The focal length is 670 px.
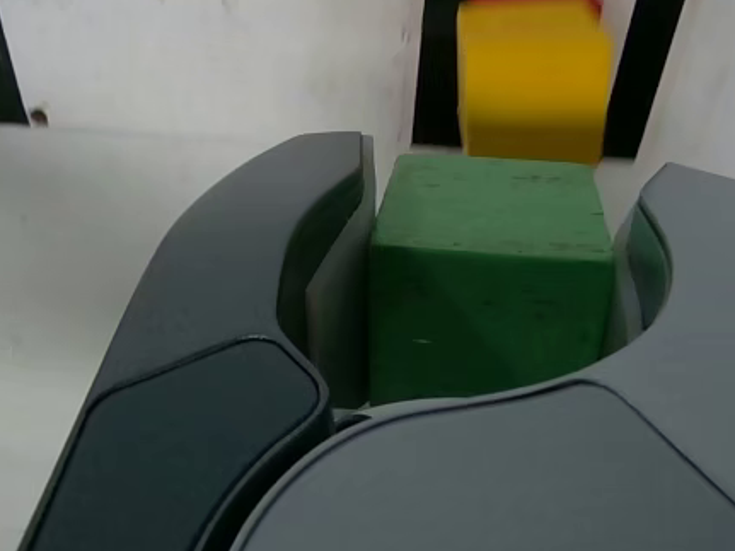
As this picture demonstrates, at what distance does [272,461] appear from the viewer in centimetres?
6.6

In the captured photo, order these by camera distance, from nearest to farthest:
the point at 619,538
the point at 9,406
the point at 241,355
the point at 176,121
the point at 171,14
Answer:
the point at 619,538 < the point at 241,355 < the point at 171,14 < the point at 176,121 < the point at 9,406

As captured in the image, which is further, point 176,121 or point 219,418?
point 176,121

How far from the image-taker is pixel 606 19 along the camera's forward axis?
0.793ft

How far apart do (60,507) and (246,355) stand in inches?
0.91

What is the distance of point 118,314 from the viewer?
1.139 feet

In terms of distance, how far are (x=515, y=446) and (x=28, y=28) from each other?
0.270m

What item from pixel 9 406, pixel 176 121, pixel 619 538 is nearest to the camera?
pixel 619 538

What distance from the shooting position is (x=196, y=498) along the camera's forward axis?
0.206ft

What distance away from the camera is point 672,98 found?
25.9 centimetres

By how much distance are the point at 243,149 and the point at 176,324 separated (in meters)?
0.216

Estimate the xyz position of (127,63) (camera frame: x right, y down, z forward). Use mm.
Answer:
(-98, -86, 262)

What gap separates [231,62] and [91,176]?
90 mm

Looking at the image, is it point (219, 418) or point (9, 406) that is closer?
point (219, 418)

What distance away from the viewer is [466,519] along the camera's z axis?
0.057 metres

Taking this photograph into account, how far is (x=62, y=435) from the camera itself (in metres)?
0.410

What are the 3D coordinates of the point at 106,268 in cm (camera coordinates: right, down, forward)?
(-13.0, -0.4, 32.9)

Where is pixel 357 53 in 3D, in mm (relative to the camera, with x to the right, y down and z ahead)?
(-4, -87, 255)

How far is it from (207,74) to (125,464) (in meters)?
0.225

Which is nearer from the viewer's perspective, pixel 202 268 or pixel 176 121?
pixel 202 268

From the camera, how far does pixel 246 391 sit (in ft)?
0.234

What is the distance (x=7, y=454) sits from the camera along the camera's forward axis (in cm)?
42.3

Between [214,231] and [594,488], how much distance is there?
0.191 ft
